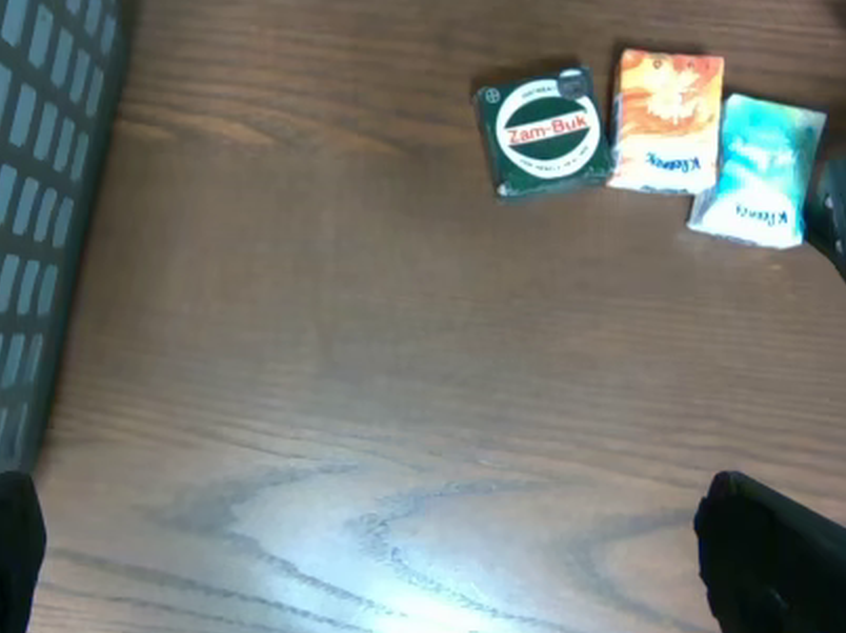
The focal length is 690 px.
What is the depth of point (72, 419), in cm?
39.4
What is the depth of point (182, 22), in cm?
41.9
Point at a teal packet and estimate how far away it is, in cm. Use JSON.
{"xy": [748, 213], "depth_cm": 35.9}
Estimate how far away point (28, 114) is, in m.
0.295
